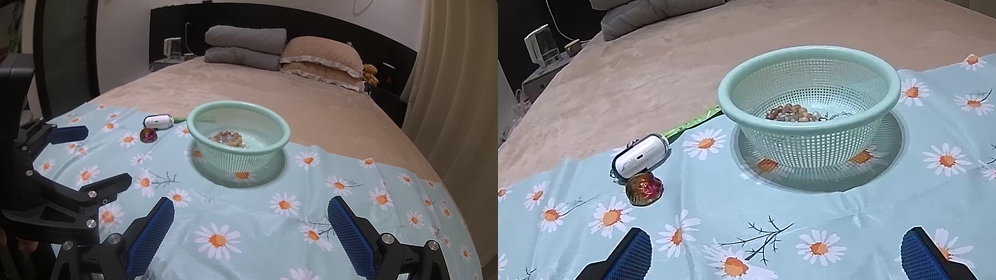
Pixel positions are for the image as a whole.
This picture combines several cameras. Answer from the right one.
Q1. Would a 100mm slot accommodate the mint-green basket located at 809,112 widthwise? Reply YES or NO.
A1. NO

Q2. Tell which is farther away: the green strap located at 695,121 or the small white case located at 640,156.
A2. green strap

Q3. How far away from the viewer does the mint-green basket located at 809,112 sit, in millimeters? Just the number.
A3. 433

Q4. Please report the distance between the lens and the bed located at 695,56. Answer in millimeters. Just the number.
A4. 713

